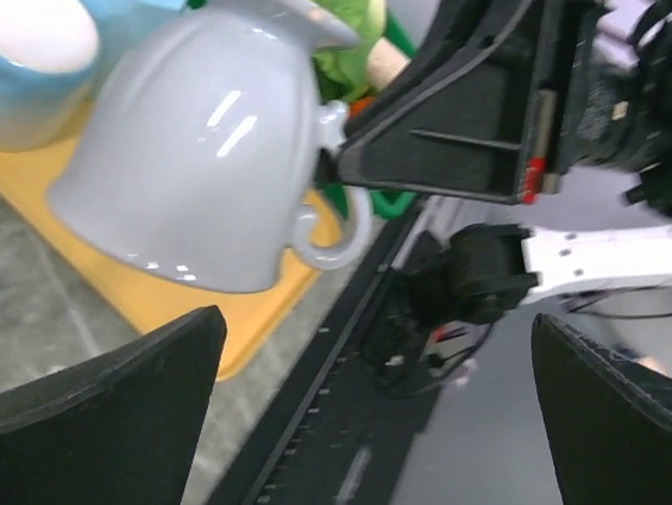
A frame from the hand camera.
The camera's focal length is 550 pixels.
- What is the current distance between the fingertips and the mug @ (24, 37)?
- Approximately 296 mm.
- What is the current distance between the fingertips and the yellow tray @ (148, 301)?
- Approximately 307 mm.
